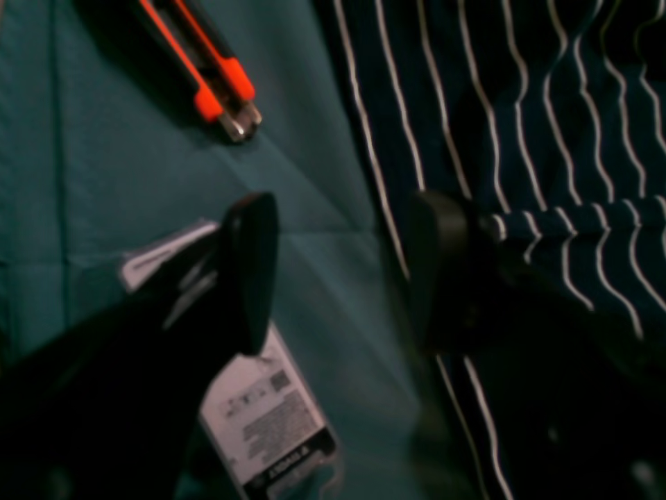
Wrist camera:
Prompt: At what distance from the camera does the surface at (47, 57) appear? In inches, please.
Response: 7.6 inches

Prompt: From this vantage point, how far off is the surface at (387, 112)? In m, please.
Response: 0.224 metres

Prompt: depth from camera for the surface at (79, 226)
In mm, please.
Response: 186 millimetres

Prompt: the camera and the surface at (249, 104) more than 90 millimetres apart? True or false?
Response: True

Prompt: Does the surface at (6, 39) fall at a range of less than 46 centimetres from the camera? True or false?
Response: True

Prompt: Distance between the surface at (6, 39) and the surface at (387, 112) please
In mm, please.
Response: 195 millimetres

